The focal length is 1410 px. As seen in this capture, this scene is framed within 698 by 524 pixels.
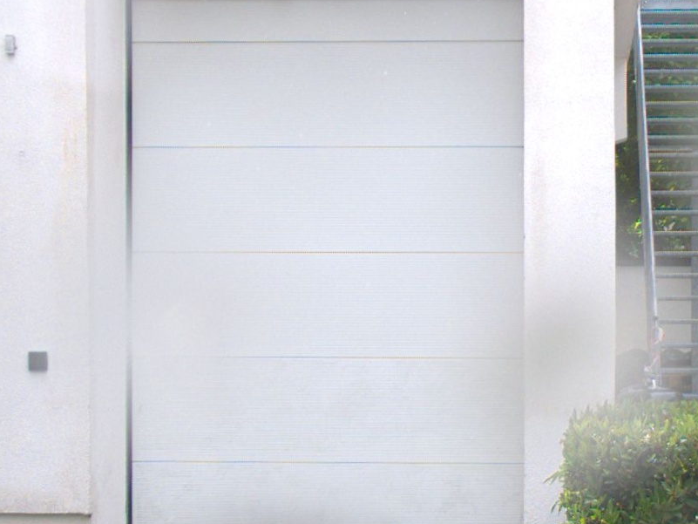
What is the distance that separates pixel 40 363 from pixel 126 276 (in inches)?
32.8

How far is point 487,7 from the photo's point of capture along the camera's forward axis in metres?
8.54

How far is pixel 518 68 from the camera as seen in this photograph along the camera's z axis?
8474mm

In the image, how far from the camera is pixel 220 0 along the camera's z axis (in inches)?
344

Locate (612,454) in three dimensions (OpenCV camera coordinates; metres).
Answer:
(1.09, 0.76, 5.74)

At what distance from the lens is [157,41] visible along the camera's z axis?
29.1 ft

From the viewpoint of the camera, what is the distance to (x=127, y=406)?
28.5 feet

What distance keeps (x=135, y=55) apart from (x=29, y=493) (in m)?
2.55

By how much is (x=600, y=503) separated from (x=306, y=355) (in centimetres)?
318

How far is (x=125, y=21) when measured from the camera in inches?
345

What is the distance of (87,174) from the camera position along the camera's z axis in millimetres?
8126

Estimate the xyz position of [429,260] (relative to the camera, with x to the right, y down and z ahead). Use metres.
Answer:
(0.48, -0.01, 8.55)

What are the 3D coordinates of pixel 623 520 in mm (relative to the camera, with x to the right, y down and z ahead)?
(1126, 1014, 5689)

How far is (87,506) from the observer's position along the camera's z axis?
8077mm

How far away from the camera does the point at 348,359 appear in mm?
8629
